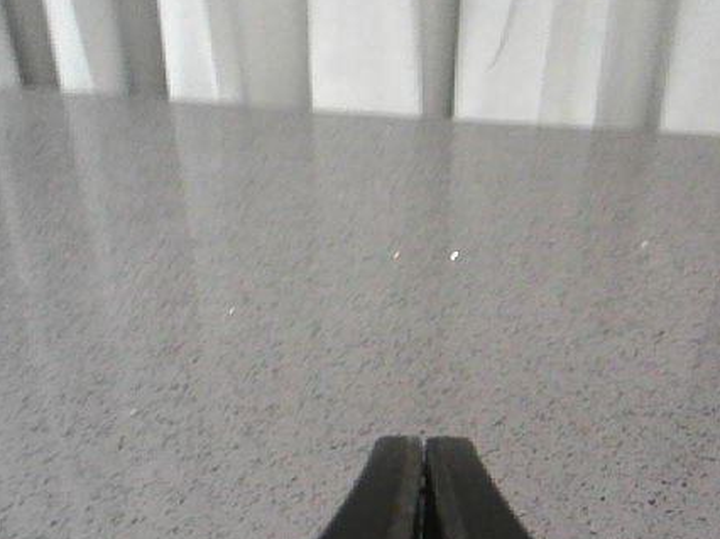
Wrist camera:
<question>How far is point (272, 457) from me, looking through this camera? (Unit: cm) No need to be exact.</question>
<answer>39 cm</answer>
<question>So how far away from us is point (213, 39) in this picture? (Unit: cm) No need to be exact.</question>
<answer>75 cm</answer>
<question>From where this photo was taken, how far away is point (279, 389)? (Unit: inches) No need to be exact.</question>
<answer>17 in</answer>
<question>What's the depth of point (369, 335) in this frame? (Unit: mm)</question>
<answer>471 mm</answer>
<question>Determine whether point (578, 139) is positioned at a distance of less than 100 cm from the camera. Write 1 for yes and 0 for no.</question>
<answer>1</answer>
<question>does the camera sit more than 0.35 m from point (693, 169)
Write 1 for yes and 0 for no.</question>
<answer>1</answer>
